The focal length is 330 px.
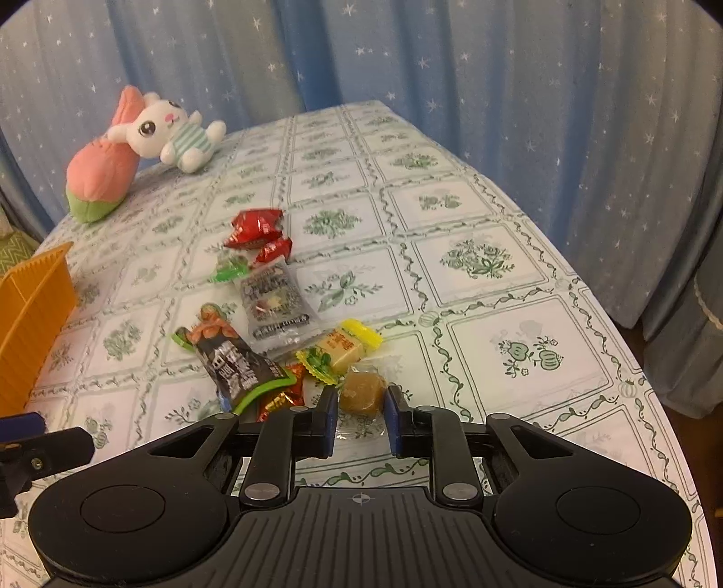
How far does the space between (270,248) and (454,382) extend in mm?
170

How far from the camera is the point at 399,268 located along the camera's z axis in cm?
24.6

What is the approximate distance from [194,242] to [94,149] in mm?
350

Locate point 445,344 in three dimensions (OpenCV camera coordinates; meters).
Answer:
(0.050, 0.019, 0.195)

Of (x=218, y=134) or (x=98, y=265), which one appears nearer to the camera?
(x=98, y=265)

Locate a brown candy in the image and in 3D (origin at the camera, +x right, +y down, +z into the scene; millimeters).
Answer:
(361, 393), at (1, 34, 141)

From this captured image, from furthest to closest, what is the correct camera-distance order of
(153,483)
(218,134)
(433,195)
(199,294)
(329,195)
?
(218,134) → (329,195) → (433,195) → (199,294) → (153,483)

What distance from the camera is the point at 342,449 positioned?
0.162 metres

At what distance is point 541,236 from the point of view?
0.804 ft

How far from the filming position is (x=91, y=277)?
328 millimetres

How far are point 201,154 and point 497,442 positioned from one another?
0.550 metres

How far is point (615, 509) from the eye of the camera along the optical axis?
41 millimetres

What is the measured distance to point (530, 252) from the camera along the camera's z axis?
0.234m

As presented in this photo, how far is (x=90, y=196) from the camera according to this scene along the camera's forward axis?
36.9cm

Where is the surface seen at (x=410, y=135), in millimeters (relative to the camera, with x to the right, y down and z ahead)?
(68, -245, 416)

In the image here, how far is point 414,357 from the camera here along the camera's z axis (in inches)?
7.58

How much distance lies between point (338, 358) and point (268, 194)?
0.815 feet

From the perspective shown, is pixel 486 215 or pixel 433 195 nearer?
pixel 486 215

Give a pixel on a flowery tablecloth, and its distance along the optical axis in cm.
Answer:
(474, 289), 22.0 cm
